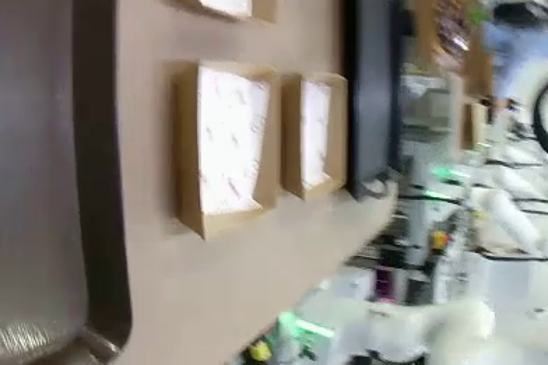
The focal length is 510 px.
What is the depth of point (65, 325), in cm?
32.6
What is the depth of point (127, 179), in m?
0.37
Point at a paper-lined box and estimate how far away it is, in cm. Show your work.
Position in the image: (227, 99)
Opposite edges: (227, 63), (227, 230)
Size in pixels = 230 - 63 = 167 px
True size ≈ 15.5 cm
Depth = focal length * true size / size in pixels = 510 * 15.5 / 167 = 47.3 cm
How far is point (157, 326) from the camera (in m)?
0.42
